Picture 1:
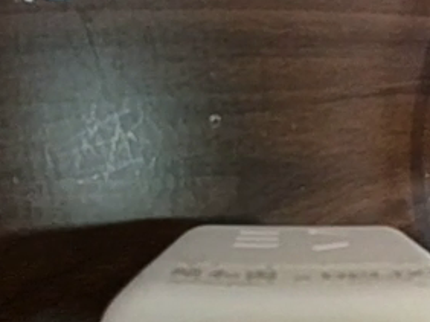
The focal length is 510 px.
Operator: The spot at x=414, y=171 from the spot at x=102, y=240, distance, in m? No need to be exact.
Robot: 0.11
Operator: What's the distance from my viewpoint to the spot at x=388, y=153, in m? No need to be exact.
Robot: 0.17
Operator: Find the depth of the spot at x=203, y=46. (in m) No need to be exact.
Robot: 0.14
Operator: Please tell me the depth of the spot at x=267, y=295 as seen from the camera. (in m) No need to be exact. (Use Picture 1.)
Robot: 0.06
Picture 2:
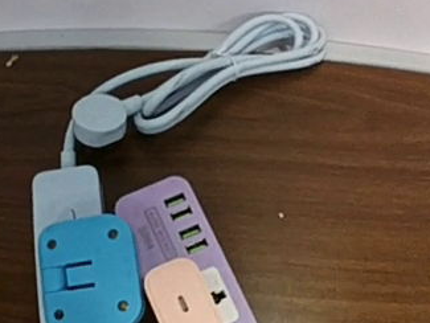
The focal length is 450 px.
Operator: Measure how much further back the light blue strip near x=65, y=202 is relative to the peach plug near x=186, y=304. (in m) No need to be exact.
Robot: 0.06
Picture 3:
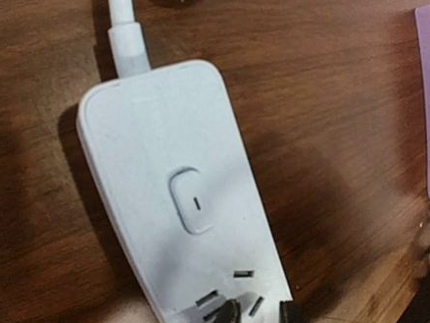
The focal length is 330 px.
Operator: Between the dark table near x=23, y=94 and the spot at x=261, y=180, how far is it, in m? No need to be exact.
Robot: 0.10
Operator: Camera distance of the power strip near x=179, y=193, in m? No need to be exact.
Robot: 0.09
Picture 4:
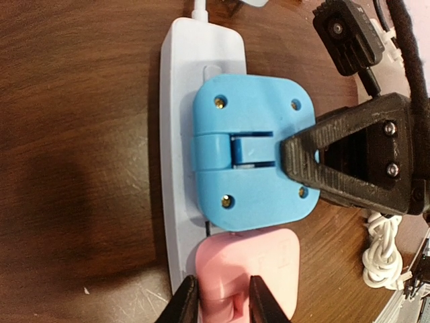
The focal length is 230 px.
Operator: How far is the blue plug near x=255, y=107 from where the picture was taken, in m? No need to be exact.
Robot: 0.09
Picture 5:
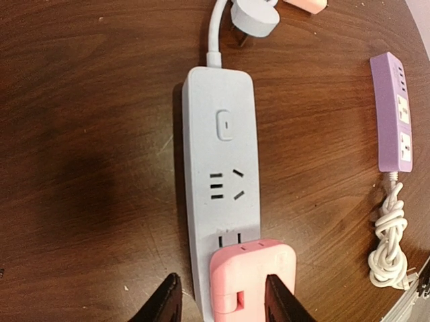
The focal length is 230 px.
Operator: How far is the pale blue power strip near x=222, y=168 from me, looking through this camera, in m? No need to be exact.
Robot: 0.13
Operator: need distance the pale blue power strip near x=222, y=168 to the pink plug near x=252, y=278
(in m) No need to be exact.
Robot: 0.07
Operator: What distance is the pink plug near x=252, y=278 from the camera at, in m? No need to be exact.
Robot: 0.12
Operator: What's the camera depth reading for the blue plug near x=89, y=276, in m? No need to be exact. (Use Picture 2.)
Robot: 0.23
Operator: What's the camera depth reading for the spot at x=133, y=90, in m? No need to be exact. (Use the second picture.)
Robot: 0.33
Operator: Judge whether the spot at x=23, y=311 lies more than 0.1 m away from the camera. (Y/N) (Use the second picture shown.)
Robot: Y
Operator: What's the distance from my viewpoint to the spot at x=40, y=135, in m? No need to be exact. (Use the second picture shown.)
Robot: 0.31
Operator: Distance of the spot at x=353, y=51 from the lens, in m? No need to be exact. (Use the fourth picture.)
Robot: 0.12
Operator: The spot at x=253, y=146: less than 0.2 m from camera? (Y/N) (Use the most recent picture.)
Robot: Y
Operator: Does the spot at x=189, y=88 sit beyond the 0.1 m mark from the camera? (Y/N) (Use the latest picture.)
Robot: Y
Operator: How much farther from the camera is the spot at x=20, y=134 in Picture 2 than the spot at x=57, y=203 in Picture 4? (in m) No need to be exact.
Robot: 0.22
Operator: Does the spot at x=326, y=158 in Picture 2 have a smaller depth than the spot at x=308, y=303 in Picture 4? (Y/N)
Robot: N
